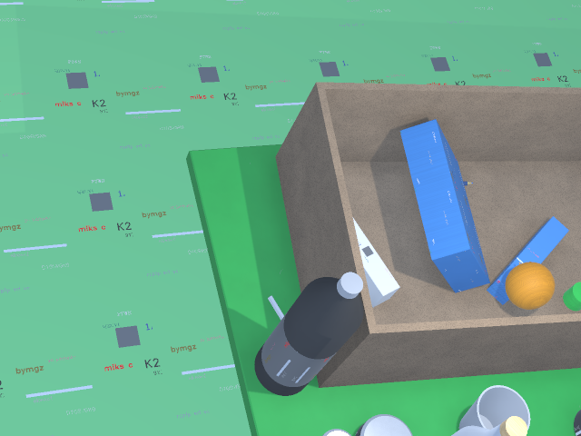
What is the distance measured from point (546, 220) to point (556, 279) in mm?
113

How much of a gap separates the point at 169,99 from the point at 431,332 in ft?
4.786

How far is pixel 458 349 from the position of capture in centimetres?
159.5

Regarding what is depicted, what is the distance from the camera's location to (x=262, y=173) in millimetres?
1798

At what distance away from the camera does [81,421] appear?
7.713ft

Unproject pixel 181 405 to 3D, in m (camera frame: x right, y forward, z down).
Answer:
(-0.242, 2.431, 0.414)

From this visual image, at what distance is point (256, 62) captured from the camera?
293.3cm

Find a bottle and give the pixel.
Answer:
(310,333)

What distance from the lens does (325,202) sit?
1.609 meters

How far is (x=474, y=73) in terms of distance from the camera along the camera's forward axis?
314.1cm

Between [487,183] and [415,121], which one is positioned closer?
[415,121]

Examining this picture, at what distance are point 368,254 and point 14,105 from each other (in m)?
1.266

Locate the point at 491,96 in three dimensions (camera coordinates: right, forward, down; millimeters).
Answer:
(318, 1740, -191)

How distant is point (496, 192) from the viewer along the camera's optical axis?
6.287 feet

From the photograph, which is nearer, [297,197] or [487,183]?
[297,197]

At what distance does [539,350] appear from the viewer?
1.670 m

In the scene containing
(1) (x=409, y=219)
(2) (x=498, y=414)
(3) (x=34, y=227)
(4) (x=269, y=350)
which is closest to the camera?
(4) (x=269, y=350)

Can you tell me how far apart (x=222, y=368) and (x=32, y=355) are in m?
0.424
